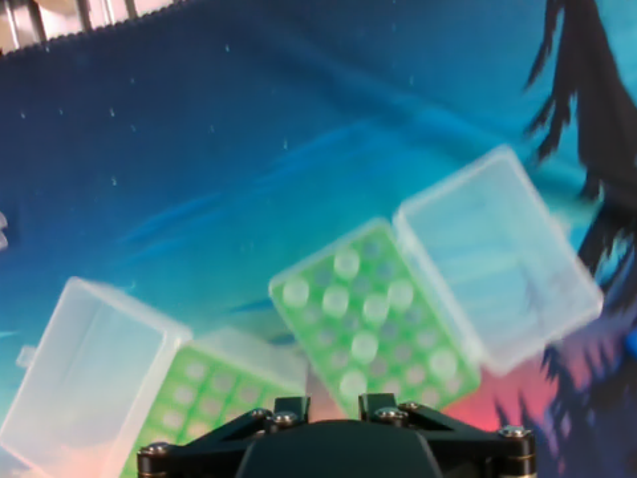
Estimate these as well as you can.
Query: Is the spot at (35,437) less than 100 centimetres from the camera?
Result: yes
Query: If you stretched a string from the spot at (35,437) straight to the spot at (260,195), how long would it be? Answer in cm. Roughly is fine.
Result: distance from the spot at (35,437) to the spot at (260,195) is roughly 26 centimetres
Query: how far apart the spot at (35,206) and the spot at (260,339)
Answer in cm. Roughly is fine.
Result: The 3D distance between the spot at (35,206) and the spot at (260,339) comes to 22 centimetres.
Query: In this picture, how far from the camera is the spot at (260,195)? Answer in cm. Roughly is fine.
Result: The spot at (260,195) is at a depth of 51 centimetres.
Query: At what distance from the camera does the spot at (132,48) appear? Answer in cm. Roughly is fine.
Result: The camera's distance to the spot at (132,48) comes out to 52 centimetres.
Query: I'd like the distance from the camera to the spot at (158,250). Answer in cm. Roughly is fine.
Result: The spot at (158,250) is at a depth of 51 centimetres.
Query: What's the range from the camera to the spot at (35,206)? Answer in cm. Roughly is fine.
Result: As far as I can tell, the spot at (35,206) is 52 centimetres from the camera.
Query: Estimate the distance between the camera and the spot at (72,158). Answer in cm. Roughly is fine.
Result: Measured from the camera, the spot at (72,158) is 52 centimetres away.
